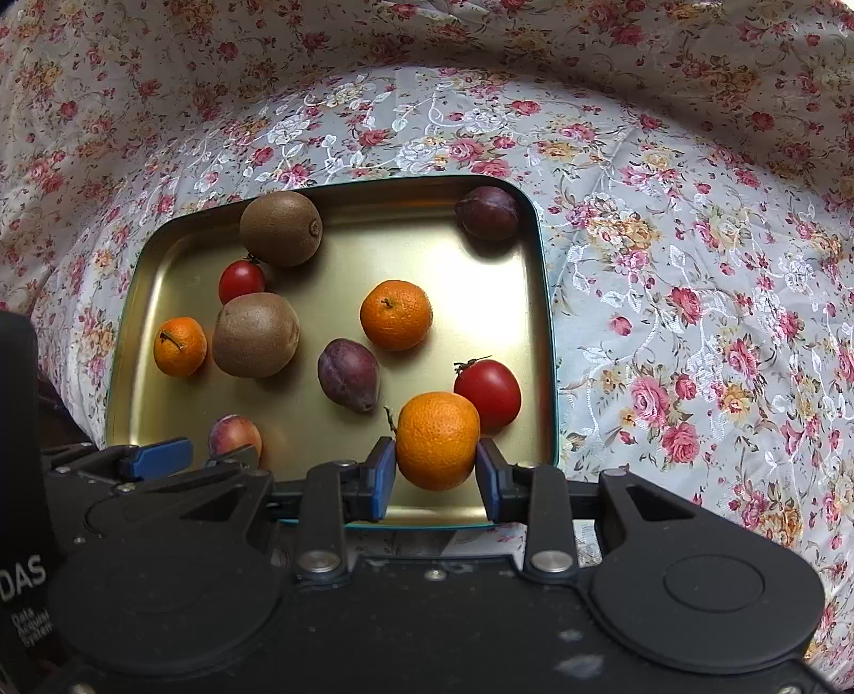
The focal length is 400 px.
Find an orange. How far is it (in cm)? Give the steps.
Location: (395, 314)
Endpoints: (373, 341), (421, 289)
Size in the image = √((421 - 373)² + (341 - 289)²) = 71 px
Actual size ≈ 4.1 cm
Distance = focal length · actual size / size in the image = 400 · 4.1 / 71 = 23.1 cm
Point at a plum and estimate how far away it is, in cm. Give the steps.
Location: (348, 369)
Endpoints: (318, 359), (378, 387)
Size in the image = √((378 - 318)² + (387 - 359)²) = 66 px
Actual size ≈ 3.8 cm
Distance = focal length · actual size / size in the image = 400 · 3.8 / 66 = 23.0 cm
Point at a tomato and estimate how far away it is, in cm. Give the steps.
Location: (487, 384)
Endpoints: (467, 362), (512, 420)
Size in the image = √((512 - 467)² + (420 - 362)²) = 73 px
Actual size ≈ 3.9 cm
Distance = focal length · actual size / size in the image = 400 · 3.9 / 73 = 21.4 cm
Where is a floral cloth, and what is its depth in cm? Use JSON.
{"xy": [680, 143], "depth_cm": 27.9}
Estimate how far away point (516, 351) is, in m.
0.24
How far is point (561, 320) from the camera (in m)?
0.24
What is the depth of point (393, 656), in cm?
3.8
